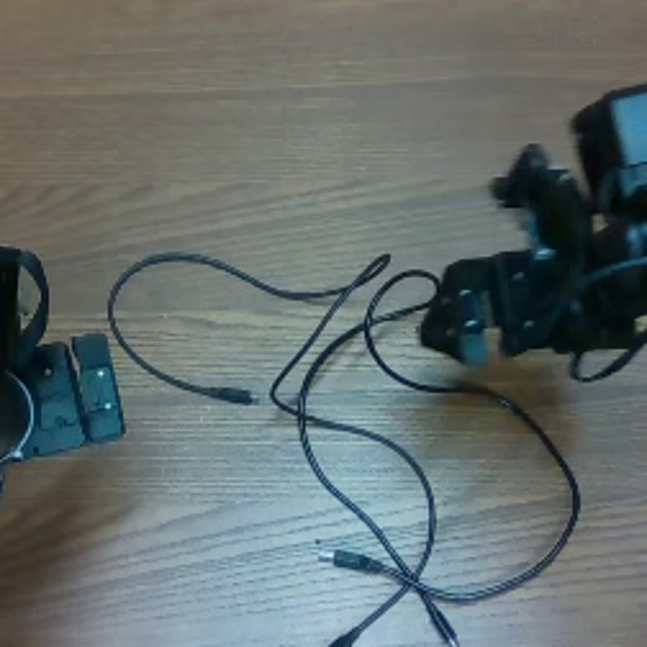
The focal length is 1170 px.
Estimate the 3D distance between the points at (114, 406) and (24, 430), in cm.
6.9
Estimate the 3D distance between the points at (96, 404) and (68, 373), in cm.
3.1
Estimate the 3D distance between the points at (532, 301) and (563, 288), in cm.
2.8
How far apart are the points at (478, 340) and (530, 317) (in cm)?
3.6
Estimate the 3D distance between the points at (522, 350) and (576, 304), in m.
0.044
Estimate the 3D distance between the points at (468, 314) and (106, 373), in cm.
23.2
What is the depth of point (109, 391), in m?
0.720
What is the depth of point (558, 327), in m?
0.747
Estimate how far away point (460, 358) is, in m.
0.761
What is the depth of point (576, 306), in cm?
72.3
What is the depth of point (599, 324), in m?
0.725
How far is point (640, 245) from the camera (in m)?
0.602
